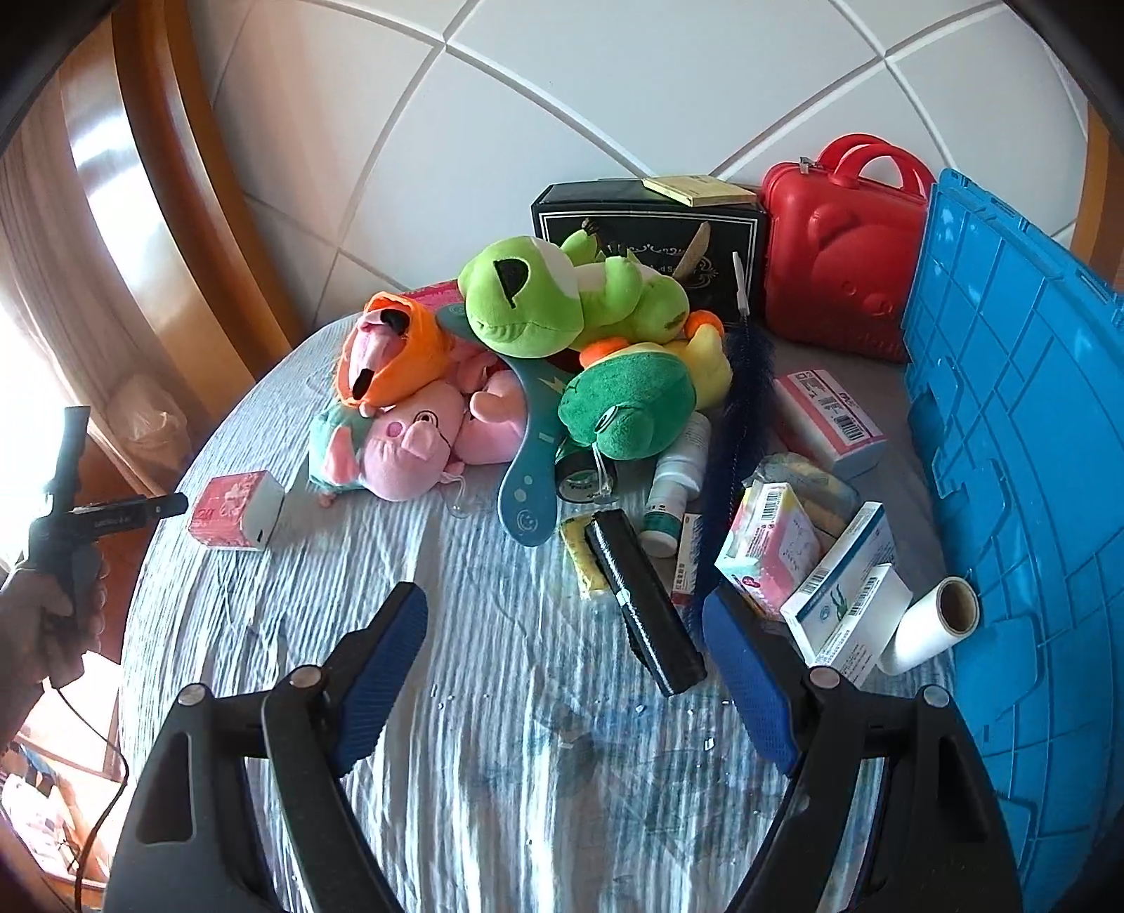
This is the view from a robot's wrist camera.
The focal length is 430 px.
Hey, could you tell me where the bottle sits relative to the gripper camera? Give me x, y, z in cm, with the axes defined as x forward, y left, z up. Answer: (36.0, -9.6, -0.2)
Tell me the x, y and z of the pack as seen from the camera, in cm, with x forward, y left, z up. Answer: (38.8, 36.9, -3.7)
